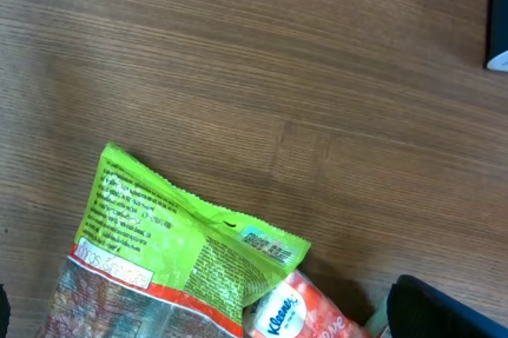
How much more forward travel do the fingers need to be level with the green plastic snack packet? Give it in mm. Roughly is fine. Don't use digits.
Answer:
One hundred four millimetres
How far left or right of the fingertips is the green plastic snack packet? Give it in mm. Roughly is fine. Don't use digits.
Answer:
Left thirteen millimetres
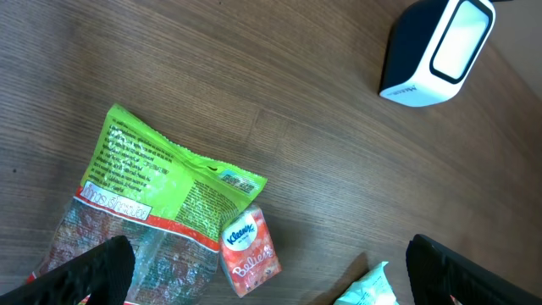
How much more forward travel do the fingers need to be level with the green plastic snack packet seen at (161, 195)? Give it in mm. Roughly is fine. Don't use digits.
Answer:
One hundred two millimetres
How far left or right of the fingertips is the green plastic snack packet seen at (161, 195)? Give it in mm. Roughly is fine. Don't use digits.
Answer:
Left eighty-three millimetres
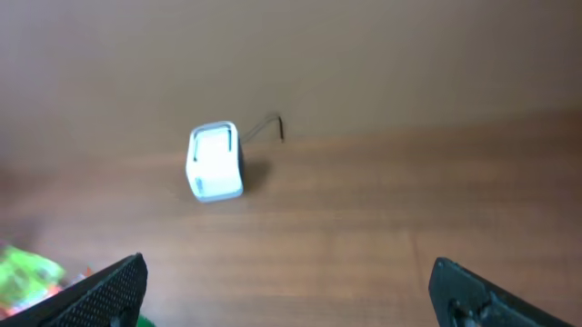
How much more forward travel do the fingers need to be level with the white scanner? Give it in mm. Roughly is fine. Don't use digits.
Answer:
Three hundred eighty-two millimetres
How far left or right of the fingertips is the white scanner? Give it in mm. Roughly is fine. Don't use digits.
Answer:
Left one hundred twenty-seven millimetres
